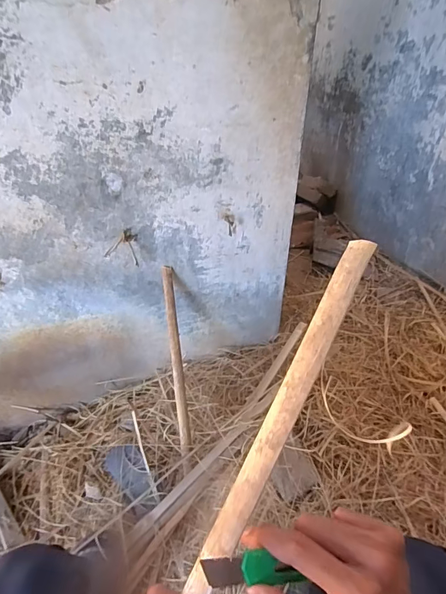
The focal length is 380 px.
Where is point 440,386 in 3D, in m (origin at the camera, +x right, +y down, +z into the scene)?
(0.602, 0.248, 1.064)

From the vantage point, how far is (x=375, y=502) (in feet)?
2.893

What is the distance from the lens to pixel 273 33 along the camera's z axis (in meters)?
0.700

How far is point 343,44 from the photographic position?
1.662 m

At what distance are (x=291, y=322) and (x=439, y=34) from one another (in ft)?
3.425

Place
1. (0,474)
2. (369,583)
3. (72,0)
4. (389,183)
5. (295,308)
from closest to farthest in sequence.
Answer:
1. (369,583)
2. (72,0)
3. (0,474)
4. (295,308)
5. (389,183)

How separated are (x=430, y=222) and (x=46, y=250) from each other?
131.9 centimetres

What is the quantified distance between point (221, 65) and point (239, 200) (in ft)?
0.938

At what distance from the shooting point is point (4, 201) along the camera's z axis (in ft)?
2.383

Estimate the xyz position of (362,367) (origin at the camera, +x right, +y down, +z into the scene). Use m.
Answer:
(0.424, 0.213, 1.170)

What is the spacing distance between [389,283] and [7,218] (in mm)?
1349

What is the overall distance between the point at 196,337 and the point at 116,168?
1.802 ft

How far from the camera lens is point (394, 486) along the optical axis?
34.82 inches

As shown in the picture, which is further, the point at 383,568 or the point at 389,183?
the point at 389,183

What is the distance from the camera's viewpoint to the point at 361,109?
1.625m

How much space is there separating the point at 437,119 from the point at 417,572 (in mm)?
1377

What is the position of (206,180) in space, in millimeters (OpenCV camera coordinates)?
(-35, -257, 845)

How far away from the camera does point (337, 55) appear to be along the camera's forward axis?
1709 millimetres

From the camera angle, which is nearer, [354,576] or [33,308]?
[354,576]

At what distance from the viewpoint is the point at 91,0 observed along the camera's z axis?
0.589 m

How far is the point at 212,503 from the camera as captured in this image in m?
0.912

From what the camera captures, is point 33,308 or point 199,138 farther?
point 33,308

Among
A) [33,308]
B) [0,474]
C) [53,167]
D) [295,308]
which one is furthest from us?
[295,308]
